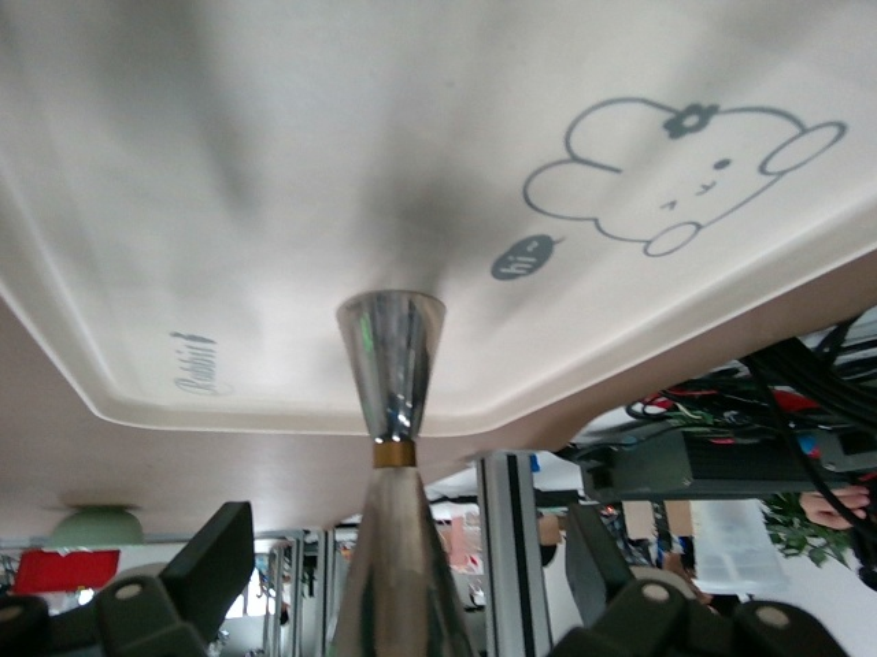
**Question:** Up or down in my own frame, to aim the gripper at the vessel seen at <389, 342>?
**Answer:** Up.

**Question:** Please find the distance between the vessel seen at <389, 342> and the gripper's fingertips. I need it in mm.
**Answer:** 62 mm.

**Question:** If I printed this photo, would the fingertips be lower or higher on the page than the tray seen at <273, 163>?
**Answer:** Lower.

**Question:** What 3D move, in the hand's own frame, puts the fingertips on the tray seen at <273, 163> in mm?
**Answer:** Left: 28 mm, up: 104 mm, back: 37 mm.

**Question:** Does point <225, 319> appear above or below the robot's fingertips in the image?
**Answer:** Above.

